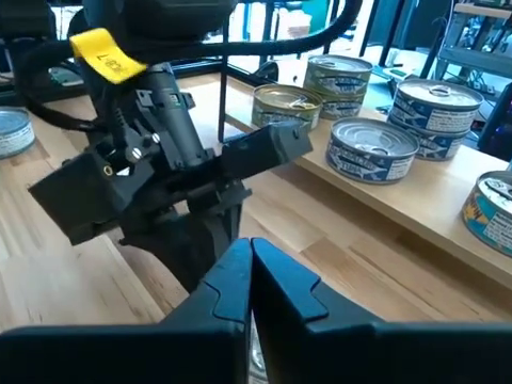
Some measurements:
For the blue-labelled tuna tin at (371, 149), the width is 7.7 centimetres.
